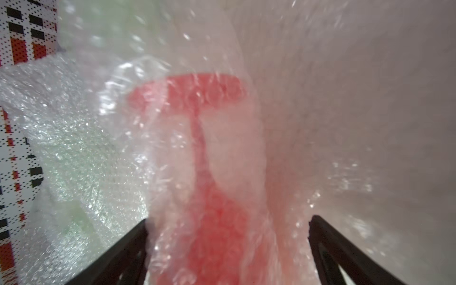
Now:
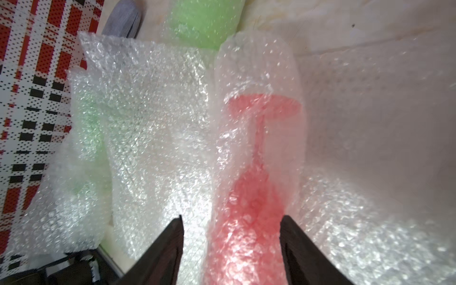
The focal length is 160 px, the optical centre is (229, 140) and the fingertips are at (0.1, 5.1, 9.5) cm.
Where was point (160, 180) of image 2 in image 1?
[125, 212]
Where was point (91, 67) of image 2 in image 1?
[10, 109]
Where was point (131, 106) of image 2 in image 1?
[74, 137]
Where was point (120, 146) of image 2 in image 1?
[80, 183]
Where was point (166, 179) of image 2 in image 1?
[130, 211]
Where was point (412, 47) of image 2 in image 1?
out of view
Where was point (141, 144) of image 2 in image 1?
[99, 176]
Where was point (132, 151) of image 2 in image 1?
[95, 185]
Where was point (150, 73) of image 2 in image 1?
[70, 94]
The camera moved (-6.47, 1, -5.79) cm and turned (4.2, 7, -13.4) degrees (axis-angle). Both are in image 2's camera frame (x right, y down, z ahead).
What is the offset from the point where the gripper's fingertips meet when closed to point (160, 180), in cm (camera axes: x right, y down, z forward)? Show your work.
In image 1: (125, 212)
Lens distortion: small
Corrected for the turn = (125, 212) rotated by (-4.2, -7, 13.4) degrees = (73, 202)
Shift in x = 73 - 160 = -87 px
Pixels from centre = 73 - 229 = -156 px
Depth = (focal length · move right - pixels from centre · move ahead) / shift = (160 · (-6.47) - (-156) · (-5.79)) / (-87) = (-1035.2 - 903.24) / (-87) = -1938.44 / (-87) = 22.3 cm
Right of the camera ≈ -9.6 cm
Down from the camera ≈ 5.2 cm
From the fingertips = (right, down, depth) - fingertips = (-9.6, 5.2, 22.3) - (0.1, 5.1, 9.5) = (-9.7, 0.1, 12.8) cm
Between the fingers? no
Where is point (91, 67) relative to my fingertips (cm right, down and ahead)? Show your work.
In image 1: (10, 109)
Lens distortion: small
Corrected for the turn = (10, 109) rotated by (-4.2, -7, 13.4) degrees = (-35, 55)
Shift in x = -35 - 91 = -126 px
Pixels from centre = -35 - 229 = -264 px
Depth = (focal length · move right - pixels from centre · move ahead) / shift = (160 · (-6.47) - (-264) · (-5.79)) / (-126) = (-1035.2 - 1528.56) / (-126) = -2563.76 / (-126) = 20.3 cm
Right of the camera ≈ -17.5 cm
Down from the camera ≈ -8.7 cm
From the fingertips = (right, down, depth) - fingertips = (-17.5, -8.7, 20.3) - (0.1, 5.1, 9.5) = (-17.6, -13.8, 10.8) cm
Between the fingers? no
